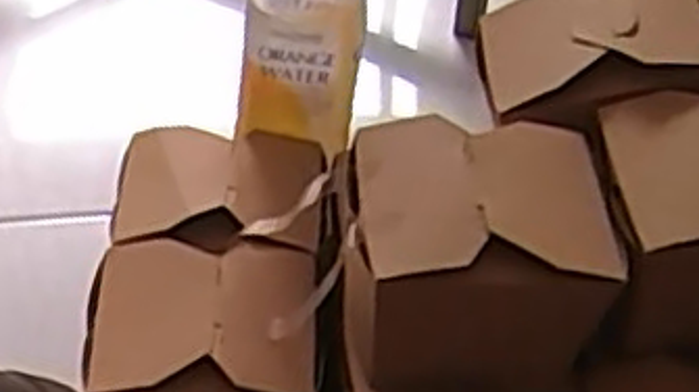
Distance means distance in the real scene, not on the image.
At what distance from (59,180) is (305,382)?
2.910ft

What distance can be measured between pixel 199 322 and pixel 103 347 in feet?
0.14

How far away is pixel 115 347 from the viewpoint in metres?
0.53

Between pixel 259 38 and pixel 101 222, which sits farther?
pixel 101 222

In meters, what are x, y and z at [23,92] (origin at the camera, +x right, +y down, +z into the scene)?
(-0.472, -0.149, 1.795)

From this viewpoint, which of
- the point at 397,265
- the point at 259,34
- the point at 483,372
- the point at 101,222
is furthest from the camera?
the point at 101,222

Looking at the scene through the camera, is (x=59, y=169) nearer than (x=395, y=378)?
No

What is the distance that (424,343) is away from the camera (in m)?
0.50

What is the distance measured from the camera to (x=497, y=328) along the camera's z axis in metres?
0.49

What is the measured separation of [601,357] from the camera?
1.749ft

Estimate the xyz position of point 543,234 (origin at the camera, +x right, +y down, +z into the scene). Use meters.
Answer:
(0.073, 0.015, 0.470)

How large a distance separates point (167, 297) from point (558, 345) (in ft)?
0.56

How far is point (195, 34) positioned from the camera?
5.620ft

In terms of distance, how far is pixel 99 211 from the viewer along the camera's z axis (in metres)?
1.30

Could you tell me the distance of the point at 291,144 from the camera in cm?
61.4

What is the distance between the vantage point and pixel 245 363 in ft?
1.73

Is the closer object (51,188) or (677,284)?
(677,284)

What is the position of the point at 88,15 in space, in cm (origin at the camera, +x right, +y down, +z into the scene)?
(-36.4, -25.1, 173.4)

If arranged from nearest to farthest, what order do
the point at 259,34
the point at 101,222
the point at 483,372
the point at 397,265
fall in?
the point at 397,265 → the point at 483,372 → the point at 259,34 → the point at 101,222

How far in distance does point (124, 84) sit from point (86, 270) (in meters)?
0.53

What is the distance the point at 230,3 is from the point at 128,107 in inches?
8.76

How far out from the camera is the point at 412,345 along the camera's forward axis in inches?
19.73

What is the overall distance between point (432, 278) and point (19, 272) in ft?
2.98
